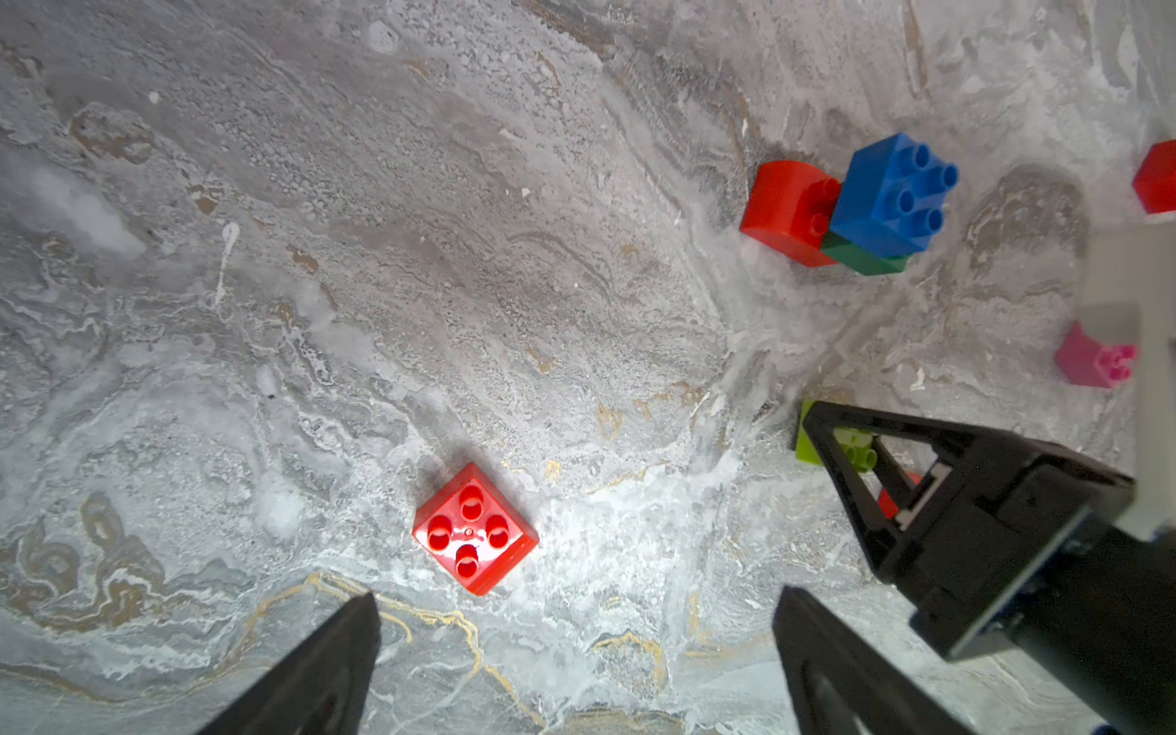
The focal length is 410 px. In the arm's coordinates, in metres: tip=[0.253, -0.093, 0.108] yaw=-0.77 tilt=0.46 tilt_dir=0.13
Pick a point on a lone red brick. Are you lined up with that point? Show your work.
Lone red brick: pixel (473, 528)
Where the gripper would land: (515, 471)
Gap right in the picture ≈ -0.020 m
Gap up in the picture ≈ -0.014 m
Picture right, in the arm's axes = (cos(yaw), sin(yaw)) = (cos(-0.77), sin(-0.77)) = (0.718, -0.696)
Picture up, in the arm's axes = (-sin(yaw), cos(yaw)) = (0.696, 0.718)
Move = gap right · picture right + gap up · picture up = -0.020 · (0.718, -0.696) + (-0.014) · (0.696, 0.718) = (-0.024, 0.004) m
New position = tip + move = (0.253, -0.093) + (-0.024, 0.004) = (0.229, -0.089) m
Length of the move = √((-0.024)² + 0.004²) = 0.024 m
Lined up (within 0.02 m)? 0.024 ≥ 0.02, so no
